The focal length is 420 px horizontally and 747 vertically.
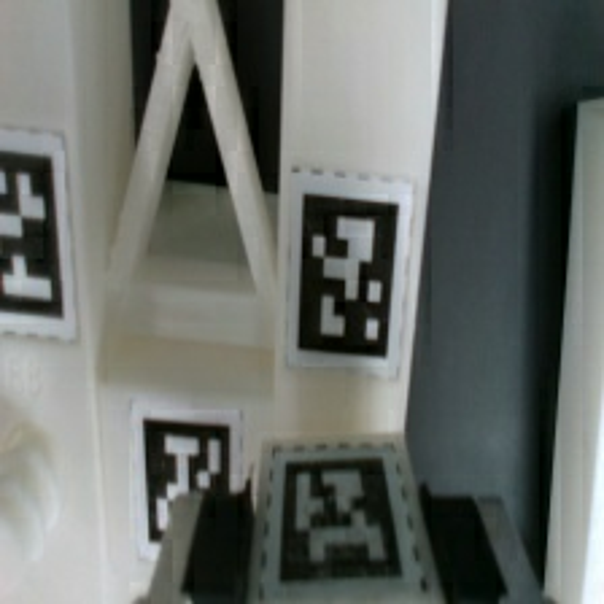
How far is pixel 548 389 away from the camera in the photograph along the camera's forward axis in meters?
0.212

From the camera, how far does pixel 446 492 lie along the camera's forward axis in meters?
0.224

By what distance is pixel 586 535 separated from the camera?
194 millimetres

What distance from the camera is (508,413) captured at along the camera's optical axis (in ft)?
0.705

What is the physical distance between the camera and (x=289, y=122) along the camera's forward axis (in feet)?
0.280

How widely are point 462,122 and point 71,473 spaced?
0.532 feet

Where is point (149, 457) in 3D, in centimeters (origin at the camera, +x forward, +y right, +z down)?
(10.1, -3.7, 2.1)

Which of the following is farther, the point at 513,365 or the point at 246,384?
the point at 513,365

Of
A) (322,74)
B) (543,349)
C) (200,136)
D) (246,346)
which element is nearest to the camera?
(322,74)

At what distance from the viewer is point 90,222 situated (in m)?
0.092

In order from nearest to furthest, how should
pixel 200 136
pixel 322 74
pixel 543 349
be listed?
pixel 322 74, pixel 200 136, pixel 543 349

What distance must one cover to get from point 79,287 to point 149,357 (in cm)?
1.7

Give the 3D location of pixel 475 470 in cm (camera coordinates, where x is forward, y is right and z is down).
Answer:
(22.2, 8.8, 5.1)

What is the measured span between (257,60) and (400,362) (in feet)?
0.365

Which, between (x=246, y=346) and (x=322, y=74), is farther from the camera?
(x=246, y=346)

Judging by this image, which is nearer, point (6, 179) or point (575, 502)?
point (6, 179)

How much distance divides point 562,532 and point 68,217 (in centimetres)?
23.1

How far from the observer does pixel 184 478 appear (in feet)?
0.336

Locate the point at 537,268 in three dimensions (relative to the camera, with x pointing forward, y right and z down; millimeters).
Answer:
(199, 107, -8)

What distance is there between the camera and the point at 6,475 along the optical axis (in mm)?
91

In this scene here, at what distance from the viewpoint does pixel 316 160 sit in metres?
0.087

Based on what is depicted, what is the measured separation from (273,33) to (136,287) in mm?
99
